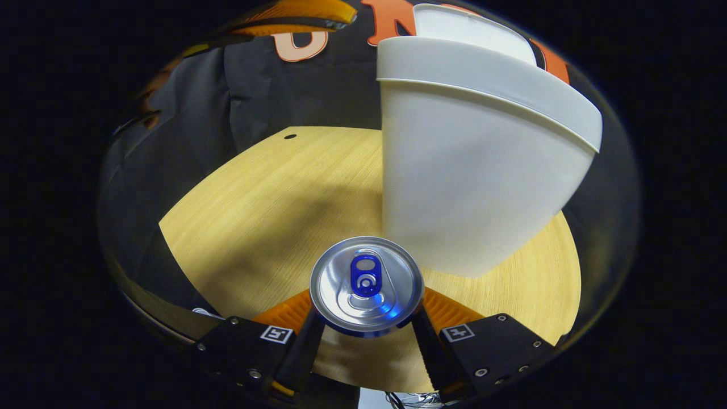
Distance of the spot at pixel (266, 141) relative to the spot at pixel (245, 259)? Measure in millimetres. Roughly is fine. 580 mm
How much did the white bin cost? Can't tell from the photo.
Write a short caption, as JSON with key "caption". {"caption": "A robotic gripper holds a drink can near a white bin on a wooden table"}
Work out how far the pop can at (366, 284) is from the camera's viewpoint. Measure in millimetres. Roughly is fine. 99 mm
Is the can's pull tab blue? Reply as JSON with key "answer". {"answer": "yes"}
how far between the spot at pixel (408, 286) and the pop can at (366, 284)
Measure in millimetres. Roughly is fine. 26 mm
